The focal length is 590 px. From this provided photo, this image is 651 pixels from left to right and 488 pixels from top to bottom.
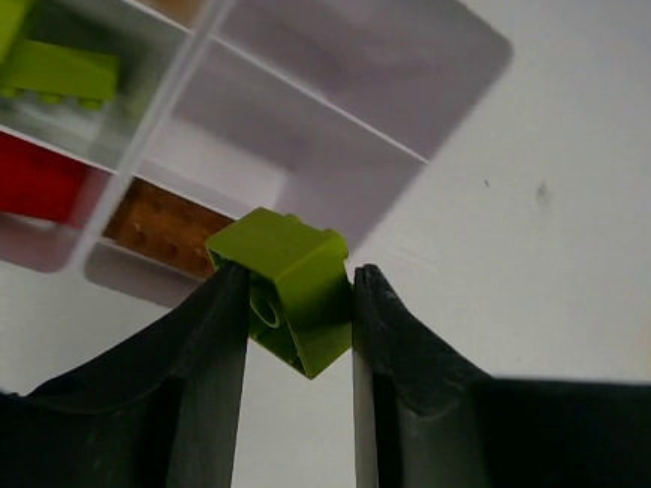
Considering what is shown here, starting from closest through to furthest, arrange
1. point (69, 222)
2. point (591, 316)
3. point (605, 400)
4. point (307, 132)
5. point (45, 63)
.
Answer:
point (605, 400) < point (45, 63) < point (69, 222) < point (307, 132) < point (591, 316)

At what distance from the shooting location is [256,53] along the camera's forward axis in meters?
0.289

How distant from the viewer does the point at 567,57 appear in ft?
1.243

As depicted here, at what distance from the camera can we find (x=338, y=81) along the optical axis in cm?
30.9

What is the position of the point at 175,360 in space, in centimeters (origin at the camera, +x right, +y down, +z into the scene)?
(-2.2, 1.7, 8.7)

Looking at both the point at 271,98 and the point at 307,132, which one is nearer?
the point at 271,98

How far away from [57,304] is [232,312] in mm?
202

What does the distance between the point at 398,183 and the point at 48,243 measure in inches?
5.70

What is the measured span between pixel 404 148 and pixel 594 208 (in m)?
0.268

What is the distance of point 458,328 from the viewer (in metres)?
0.394

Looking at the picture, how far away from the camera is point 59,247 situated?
9.09 inches

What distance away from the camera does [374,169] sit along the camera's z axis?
0.244 metres

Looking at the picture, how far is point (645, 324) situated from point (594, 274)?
0.272 feet

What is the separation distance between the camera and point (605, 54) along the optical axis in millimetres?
392

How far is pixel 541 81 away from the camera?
0.374 metres

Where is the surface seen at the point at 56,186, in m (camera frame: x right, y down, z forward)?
(-0.113, -0.024, 0.241)

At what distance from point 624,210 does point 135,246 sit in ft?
1.165

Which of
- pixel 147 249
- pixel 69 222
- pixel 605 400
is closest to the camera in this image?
pixel 605 400

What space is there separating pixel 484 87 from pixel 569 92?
0.215 m

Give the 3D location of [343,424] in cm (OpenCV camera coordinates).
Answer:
(1.1, 11.2, 37.3)

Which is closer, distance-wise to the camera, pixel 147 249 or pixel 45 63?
pixel 45 63

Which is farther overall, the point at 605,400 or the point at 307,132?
the point at 307,132

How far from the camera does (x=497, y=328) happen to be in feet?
1.345
